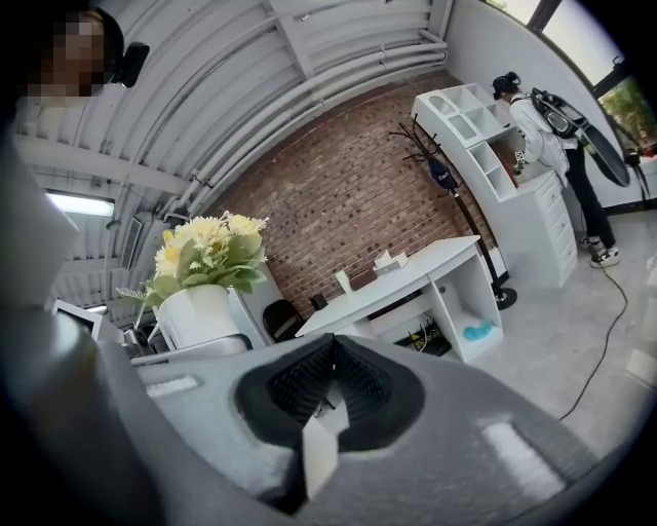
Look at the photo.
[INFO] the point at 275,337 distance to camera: 1.06 m
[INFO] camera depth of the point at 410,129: 1.24 m
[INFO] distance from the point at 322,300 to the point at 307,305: 0.33 m
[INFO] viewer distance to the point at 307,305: 1.57 m
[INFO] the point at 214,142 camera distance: 1.28 m
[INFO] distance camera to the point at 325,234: 1.49 m
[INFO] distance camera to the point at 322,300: 1.33 m
